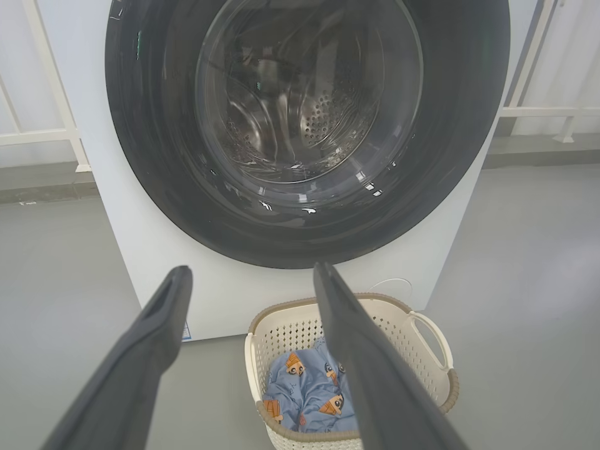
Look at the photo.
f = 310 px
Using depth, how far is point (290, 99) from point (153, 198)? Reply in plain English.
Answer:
Approximately 235 millimeters.
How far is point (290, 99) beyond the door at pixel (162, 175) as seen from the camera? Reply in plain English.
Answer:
Roughly 75 millimeters farther from the camera.
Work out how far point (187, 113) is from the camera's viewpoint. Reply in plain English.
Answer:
Close to 363 millimeters.
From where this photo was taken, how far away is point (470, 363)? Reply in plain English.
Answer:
It's 628 millimeters away.
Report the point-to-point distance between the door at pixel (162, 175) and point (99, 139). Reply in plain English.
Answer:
Around 86 millimeters.
